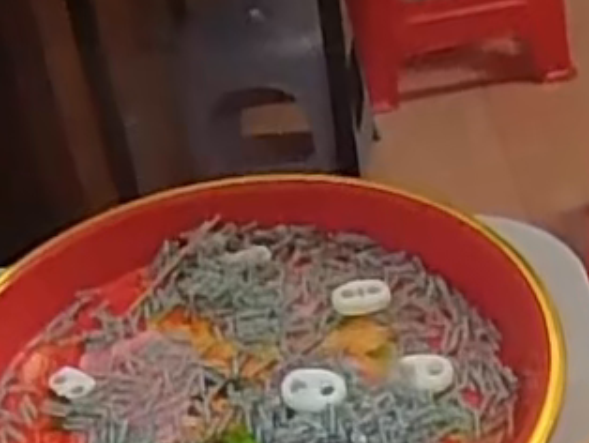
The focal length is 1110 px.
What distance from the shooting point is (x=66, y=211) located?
6.089 feet

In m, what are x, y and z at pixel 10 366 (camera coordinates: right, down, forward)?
(-0.110, 0.056, 0.426)

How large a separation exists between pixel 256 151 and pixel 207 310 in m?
2.069

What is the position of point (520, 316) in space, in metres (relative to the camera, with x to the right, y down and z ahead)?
(0.081, 0.034, 0.398)

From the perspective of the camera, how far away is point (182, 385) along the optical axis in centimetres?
40.9

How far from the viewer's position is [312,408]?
1.227 ft

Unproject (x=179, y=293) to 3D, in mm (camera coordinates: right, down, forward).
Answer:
(-47, 30, 451)

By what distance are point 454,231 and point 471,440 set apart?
0.314 feet

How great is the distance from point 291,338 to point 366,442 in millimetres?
70

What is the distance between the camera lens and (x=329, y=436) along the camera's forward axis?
365 mm

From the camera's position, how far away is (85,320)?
0.449 meters

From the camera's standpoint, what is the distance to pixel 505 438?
0.365 m

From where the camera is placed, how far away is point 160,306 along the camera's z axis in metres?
0.448

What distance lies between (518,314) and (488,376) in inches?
1.04

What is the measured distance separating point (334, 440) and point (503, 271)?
95 mm

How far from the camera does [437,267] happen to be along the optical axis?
0.437m

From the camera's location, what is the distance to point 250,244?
469 millimetres
